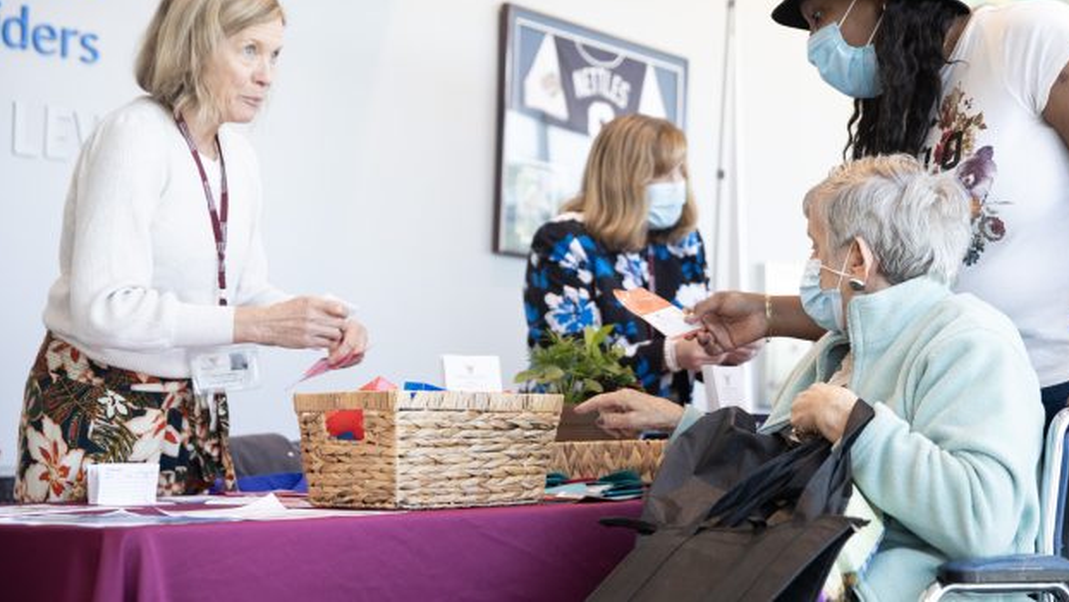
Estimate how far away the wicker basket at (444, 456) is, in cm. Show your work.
Endpoints: (300, 448), (554, 448)
True size ≈ 34.9 cm
Size in pixels = 554 - 300 = 254 px
Focal length ≈ 1440 px
Depth = focal length × true size / size in pixels = 1440 × 34.9 / 254 = 197.9 cm
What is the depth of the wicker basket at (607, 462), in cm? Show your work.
Endpoints: (550, 460), (660, 460)
True size ≈ 18.6 cm
Size in pixels = 660 - 550 = 110 px
Depth = focal length × true size / size in pixels = 1440 × 18.6 / 110 = 243.5 cm
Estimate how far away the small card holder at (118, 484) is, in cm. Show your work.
Endpoints: (86, 485), (159, 484)
True size ≈ 10.5 cm
Size in pixels = √((159 - 86)² + (485 - 484)²) = 73 px
Depth = focal length × true size / size in pixels = 1440 × 10.5 / 73 = 207.1 cm
